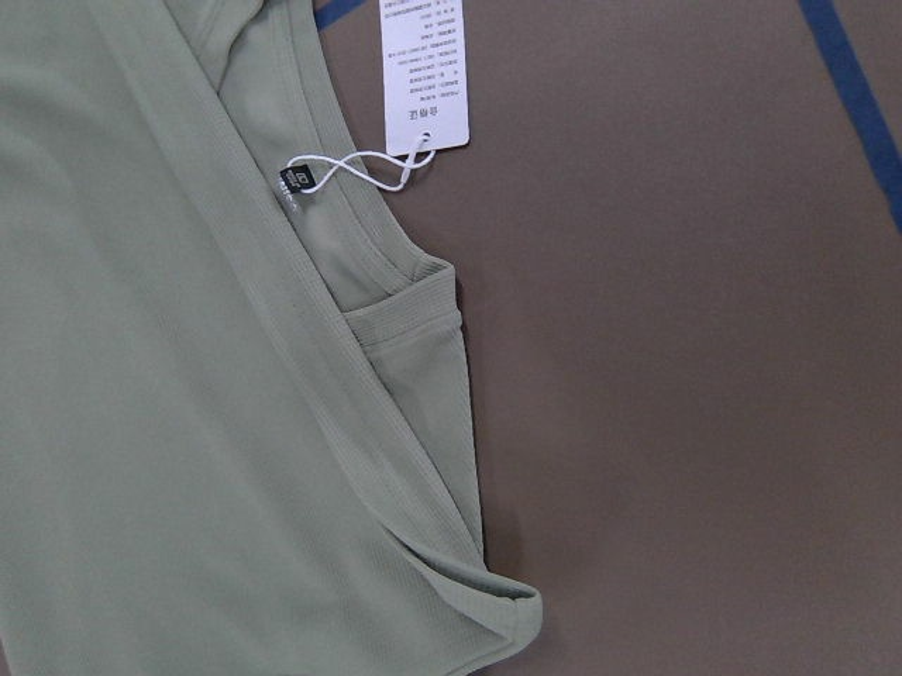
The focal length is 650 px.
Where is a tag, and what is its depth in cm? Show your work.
Location: (424, 57)
Edge pixels: (384, 78), (466, 74)
Span in pixels = sqrt((466 - 384)**2 + (78 - 74)**2) = 82 px
True span ~ 3.9 cm
Depth = focal length * true span / span in pixels = 650 * 3.9 / 82 = 30.9 cm
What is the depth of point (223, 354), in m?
0.333
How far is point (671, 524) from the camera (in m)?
0.261
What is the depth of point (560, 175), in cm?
27.4
